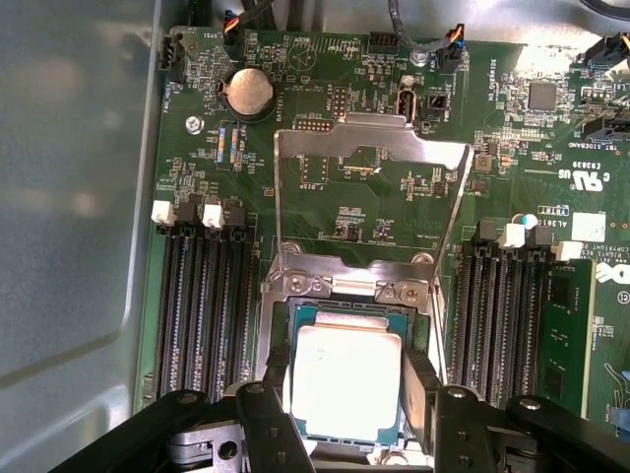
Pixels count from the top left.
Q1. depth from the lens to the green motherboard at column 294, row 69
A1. 167 millimetres.

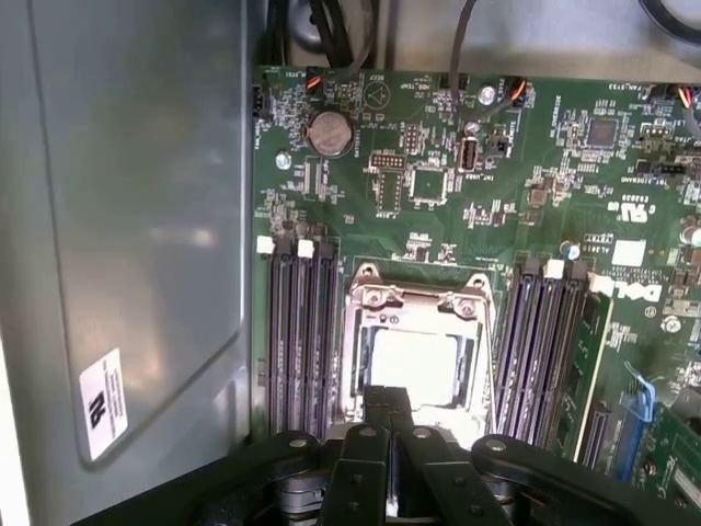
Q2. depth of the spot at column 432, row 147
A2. 204 millimetres.

